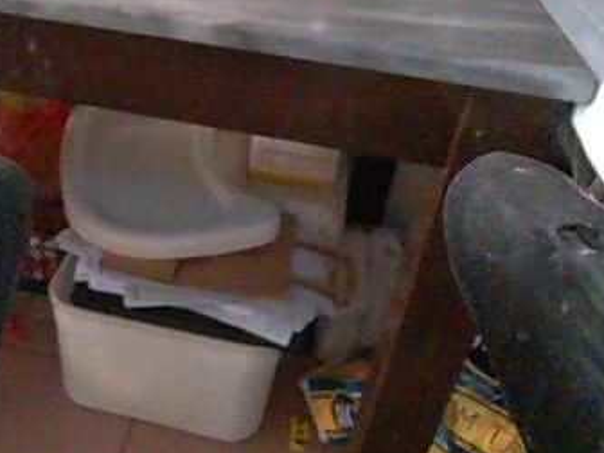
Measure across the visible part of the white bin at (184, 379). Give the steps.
Real span: about 29.9 cm
Opposite edges: (55, 321), (263, 415)
Apparent span = sqrt((263 - 55)^2 + (415 - 321)^2) = 228 px
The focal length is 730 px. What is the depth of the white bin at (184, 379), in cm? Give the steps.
Depth = focal length * real span / apparent span = 730 * 29.9 / 228 = 95.7 cm
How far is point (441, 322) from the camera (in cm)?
56.5
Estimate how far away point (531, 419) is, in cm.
7.6
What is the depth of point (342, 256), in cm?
97.1
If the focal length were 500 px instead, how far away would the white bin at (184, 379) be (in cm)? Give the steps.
Depth = focal length * real span / apparent span = 500 * 29.9 / 228 = 65.6 cm
